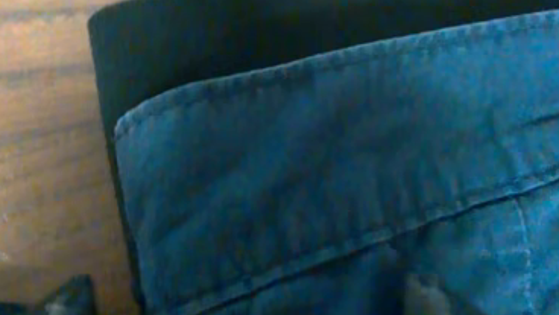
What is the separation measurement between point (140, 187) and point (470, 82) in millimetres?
90

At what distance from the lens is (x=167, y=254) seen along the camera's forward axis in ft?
0.322

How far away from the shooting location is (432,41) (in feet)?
0.431

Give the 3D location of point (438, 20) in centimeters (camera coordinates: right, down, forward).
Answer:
(4.5, -3.9, 14.1)

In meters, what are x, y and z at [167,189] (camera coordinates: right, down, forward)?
(-0.023, 0.006, 0.100)

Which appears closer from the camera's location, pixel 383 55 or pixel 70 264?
pixel 70 264

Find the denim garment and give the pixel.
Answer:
(403, 166)

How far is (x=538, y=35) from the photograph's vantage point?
14.3 centimetres

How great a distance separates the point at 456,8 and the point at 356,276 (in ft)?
0.281

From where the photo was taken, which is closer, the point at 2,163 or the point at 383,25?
the point at 2,163

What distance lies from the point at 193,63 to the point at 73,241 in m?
0.049

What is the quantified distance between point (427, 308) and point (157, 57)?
78 millimetres

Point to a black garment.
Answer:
(266, 12)

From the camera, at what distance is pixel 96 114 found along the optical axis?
11.4cm

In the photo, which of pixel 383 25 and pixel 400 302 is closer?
pixel 400 302

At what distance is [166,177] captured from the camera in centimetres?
10.1

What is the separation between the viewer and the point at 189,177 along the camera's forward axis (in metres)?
0.102

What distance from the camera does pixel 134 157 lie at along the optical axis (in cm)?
10.0

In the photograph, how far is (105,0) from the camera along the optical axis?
0.120 meters
